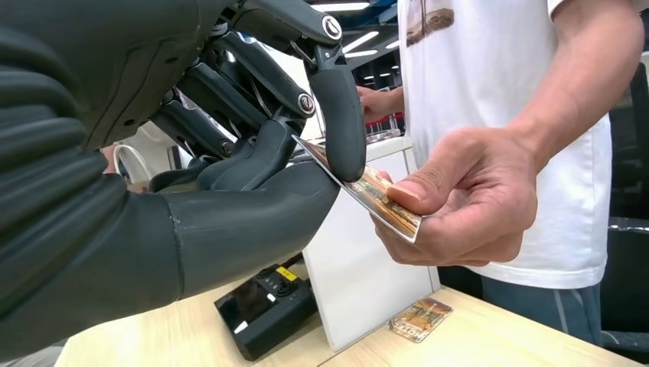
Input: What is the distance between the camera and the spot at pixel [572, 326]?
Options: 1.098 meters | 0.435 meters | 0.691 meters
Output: 0.435 meters
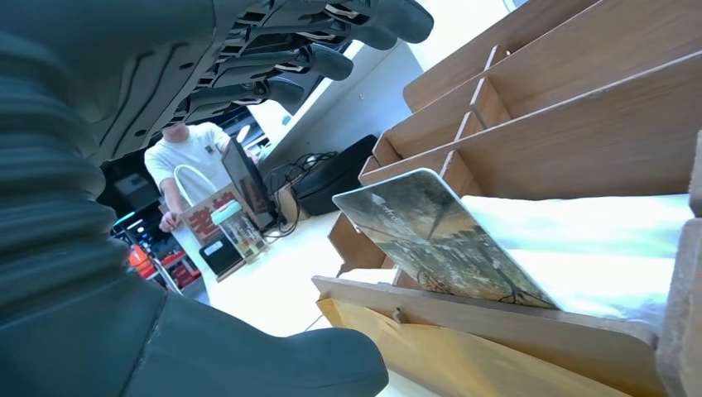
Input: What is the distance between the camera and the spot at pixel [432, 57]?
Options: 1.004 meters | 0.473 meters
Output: 0.473 meters
